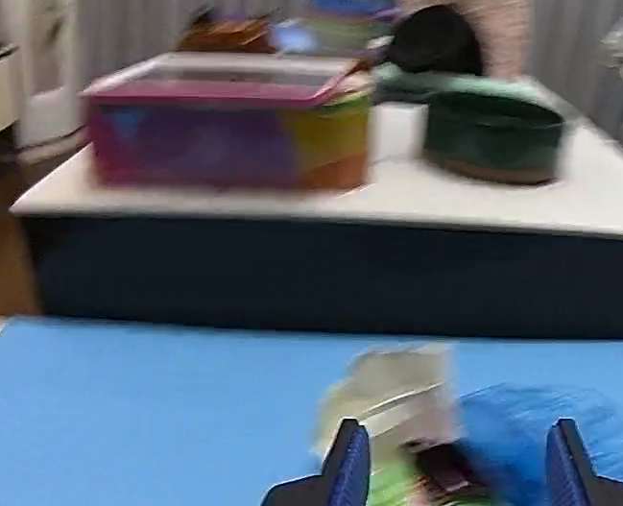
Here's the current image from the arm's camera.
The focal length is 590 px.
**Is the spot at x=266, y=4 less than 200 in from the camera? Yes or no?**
yes

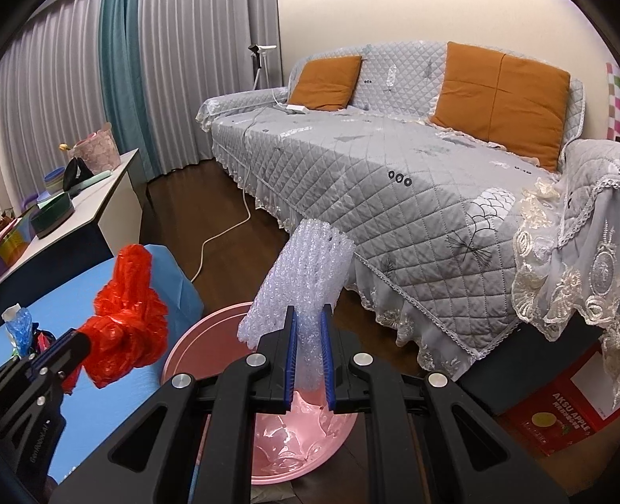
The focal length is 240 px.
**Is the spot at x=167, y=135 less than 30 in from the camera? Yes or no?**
no

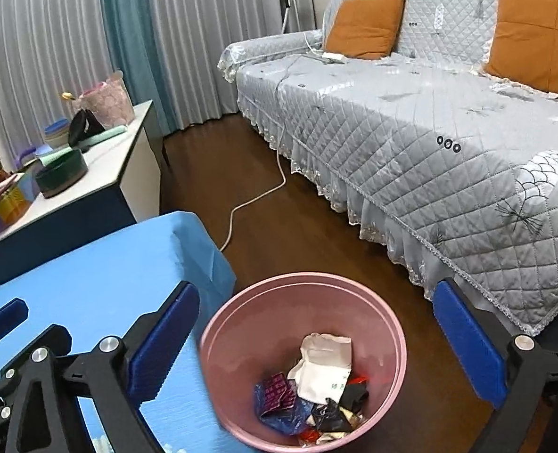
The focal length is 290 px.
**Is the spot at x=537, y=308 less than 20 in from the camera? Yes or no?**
yes

